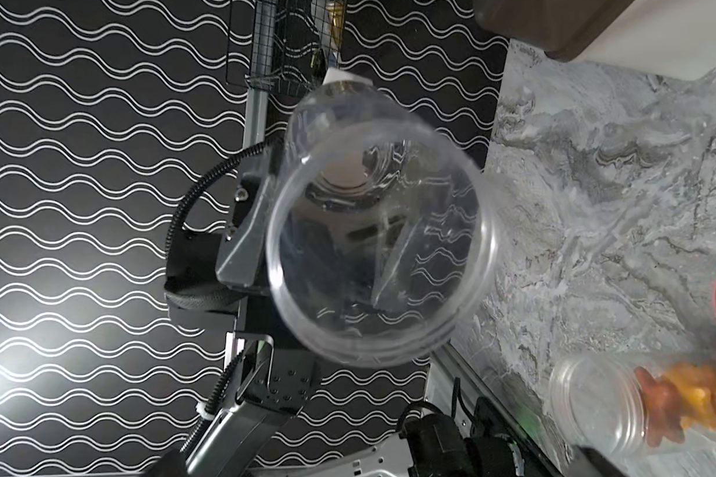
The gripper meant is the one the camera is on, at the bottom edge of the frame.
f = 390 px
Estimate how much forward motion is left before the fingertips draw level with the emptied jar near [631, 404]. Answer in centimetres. 11.7 cm
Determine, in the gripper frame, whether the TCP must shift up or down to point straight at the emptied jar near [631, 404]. Down
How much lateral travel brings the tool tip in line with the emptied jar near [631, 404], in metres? Right: 0.153 m
